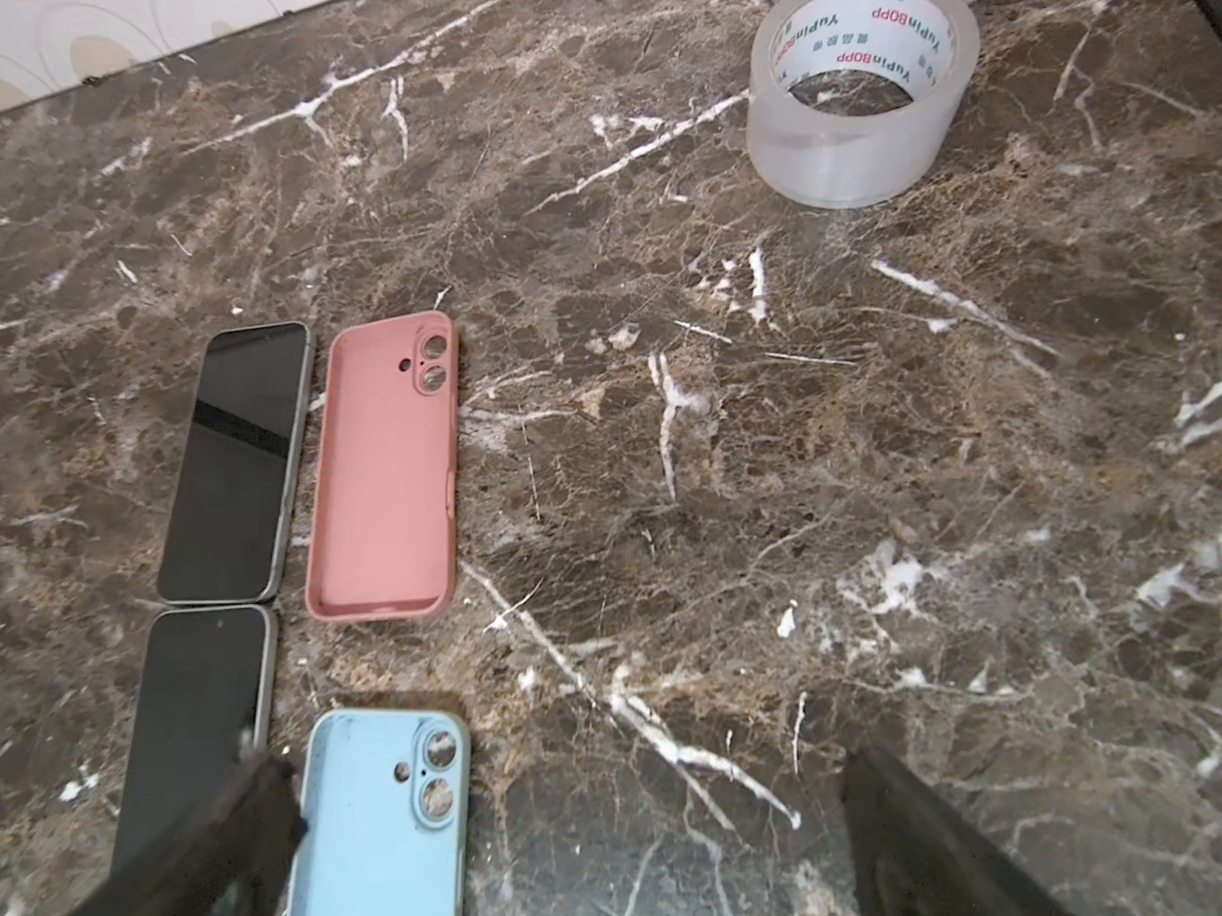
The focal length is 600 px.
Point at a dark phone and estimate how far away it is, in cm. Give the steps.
Location: (230, 518)
Edges: (214, 602), (264, 326)
Apparent span = √((264 − 214)² + (602 − 326)²) = 280 px
Real span ≈ 14.6 cm
Distance from the camera = focal length × real span / apparent span = 600 × 14.6 / 280 = 31.3 cm
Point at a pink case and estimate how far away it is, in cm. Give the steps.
Location: (379, 573)
Edges: (380, 618), (382, 321)
Apparent span = √((382 − 380)² + (618 − 321)²) = 297 px
Real span ≈ 15.0 cm
Distance from the camera = focal length × real span / apparent span = 600 × 15.0 / 297 = 30.3 cm
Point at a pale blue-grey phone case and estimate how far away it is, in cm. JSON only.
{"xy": [373, 894], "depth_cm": 24.8}
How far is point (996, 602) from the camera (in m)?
0.23
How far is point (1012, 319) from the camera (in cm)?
26.7
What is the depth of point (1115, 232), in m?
0.27
